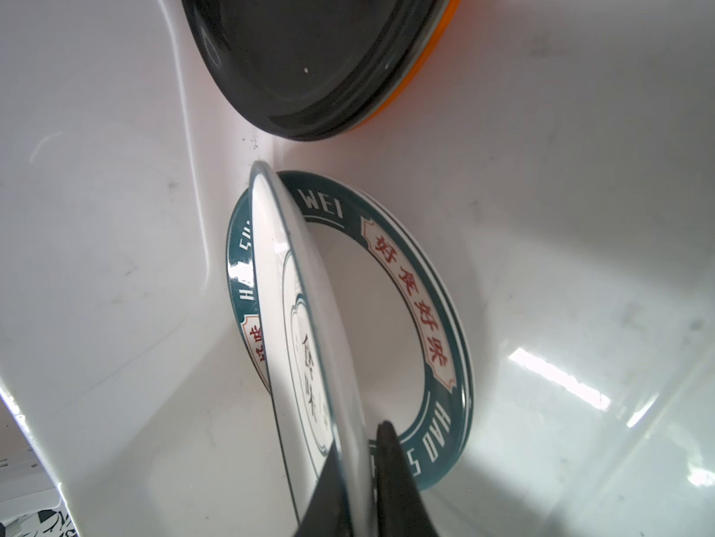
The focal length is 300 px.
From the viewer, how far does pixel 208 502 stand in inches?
8.51

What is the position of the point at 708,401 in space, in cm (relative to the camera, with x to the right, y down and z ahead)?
(10.5, 3.7, 8.7)

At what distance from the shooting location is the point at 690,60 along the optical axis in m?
0.07

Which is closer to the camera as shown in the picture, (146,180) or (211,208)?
(146,180)

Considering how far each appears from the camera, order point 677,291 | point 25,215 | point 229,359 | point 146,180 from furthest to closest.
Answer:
point 229,359
point 146,180
point 25,215
point 677,291

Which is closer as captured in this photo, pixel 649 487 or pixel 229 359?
pixel 649 487

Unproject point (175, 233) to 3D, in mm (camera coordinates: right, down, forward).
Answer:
(-119, -21, 200)

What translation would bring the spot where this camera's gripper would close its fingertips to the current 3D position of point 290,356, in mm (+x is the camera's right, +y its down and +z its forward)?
(-38, -3, 74)

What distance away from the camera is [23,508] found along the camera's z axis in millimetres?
344

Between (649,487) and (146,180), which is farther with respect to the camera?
(146,180)

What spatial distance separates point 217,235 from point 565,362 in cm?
21.5

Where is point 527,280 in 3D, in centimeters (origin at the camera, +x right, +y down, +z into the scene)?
(6.4, 0.4, 11.1)

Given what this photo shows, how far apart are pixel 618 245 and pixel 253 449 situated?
268 millimetres

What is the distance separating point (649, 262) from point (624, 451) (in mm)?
67

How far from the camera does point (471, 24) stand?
9.7 cm

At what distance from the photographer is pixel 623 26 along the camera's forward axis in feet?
0.25

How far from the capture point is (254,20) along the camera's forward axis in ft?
0.43

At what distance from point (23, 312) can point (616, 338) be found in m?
0.26

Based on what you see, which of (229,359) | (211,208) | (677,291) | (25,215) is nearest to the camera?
(677,291)

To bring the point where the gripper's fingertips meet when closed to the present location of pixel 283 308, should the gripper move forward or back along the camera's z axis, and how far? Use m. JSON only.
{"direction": "forward", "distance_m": 0.066}

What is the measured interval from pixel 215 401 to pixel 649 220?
0.29 meters

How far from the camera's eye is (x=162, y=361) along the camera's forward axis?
0.22m

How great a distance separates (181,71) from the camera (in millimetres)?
170

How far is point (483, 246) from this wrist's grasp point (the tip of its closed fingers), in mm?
78

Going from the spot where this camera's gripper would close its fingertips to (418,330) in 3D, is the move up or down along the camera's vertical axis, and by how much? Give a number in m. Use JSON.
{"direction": "up", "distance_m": 0.023}

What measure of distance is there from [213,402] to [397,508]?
0.24 metres

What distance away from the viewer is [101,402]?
0.658 ft
